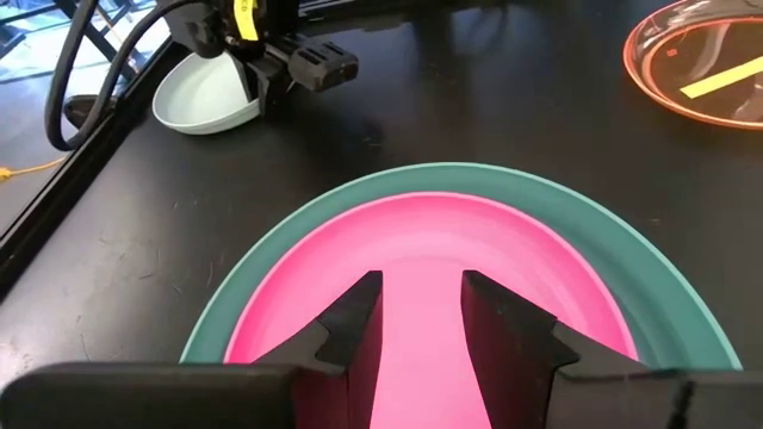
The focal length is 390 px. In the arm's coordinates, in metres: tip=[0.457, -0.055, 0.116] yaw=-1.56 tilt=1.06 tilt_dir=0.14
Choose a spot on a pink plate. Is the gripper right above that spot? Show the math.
Pink plate: pixel (422, 236)
Going straight down, the gripper lands at: (455, 386)
Error right in the image ≈ -0.009 m
Error up in the image ≈ 0.084 m
Image right, in the arm's axes = (cos(yaw), sin(yaw)) = (cos(-1.56), sin(-1.56)) = (0.011, -1.000)
Image up, in the arm's axes = (-sin(yaw), cos(yaw)) = (1.000, 0.011)
Move = error right · image right + error up · image up = -0.009 · (0.011, -1.000) + 0.084 · (1.000, 0.011) = (0.084, 0.010) m
Goal = tip + move = (0.457, -0.055) + (0.084, 0.010) = (0.541, -0.045) m
Distance to move = √(0.084² + 0.010²) = 0.085 m
Lined up (within 0.02 m)? 0.085 ≥ 0.02, so no
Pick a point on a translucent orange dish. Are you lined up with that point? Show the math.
Translucent orange dish: pixel (693, 53)
Going straight down, the gripper lands at: (455, 386)
Error right in the image ≈ 0.208 m
Error up in the image ≈ 0.229 m
Image right, in the arm's axes = (cos(yaw), sin(yaw)) = (cos(-1.56), sin(-1.56)) = (0.011, -1.000)
Image up, in the arm's axes = (-sin(yaw), cos(yaw)) = (1.000, 0.011)
Move = error right · image right + error up · image up = 0.208 · (0.011, -1.000) + 0.229 · (1.000, 0.011) = (0.231, -0.205) m
Goal = tip + move = (0.457, -0.055) + (0.231, -0.205) = (0.688, -0.260) m
Distance to move = √(0.231² + (-0.205)²) = 0.309 m
Lined up (within 0.02 m)? 0.309 ≥ 0.02, so no
